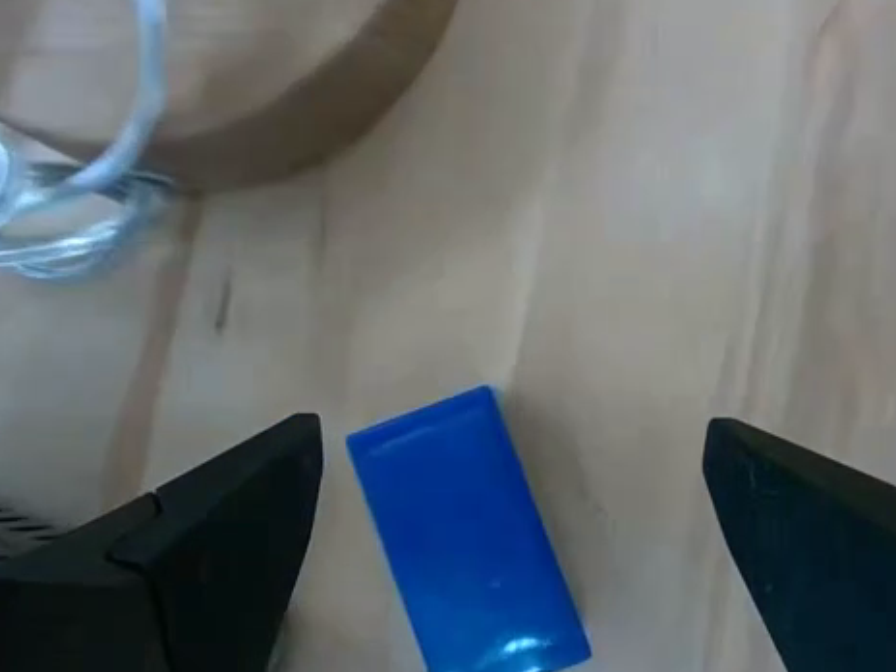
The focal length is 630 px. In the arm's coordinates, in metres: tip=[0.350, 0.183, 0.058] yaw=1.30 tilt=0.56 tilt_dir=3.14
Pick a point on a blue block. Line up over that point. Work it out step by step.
Blue block: at (464, 535)
Where the gripper would land: (525, 457)
Offset right in the picture ≈ -0.013 m
Offset up in the picture ≈ -0.016 m
Picture right, in the arm's axes = (cos(yaw), sin(yaw)) = (cos(1.30), sin(1.30)) = (0.267, 0.964)
Picture up, in the arm's axes = (-sin(yaw), cos(yaw)) = (-0.964, 0.267)
Move = offset right · picture right + offset up · picture up = -0.013 · (0.267, 0.964) + (-0.016) · (-0.964, 0.267) = (0.012, -0.017) m
New position = tip + move = (0.350, 0.183) + (0.012, -0.017) = (0.362, 0.166) m
Length of the move = √(0.012² + (-0.017)²) = 0.021 m
Lined up before the move (within 0.02 m)? 0.021 ≥ 0.02, so no
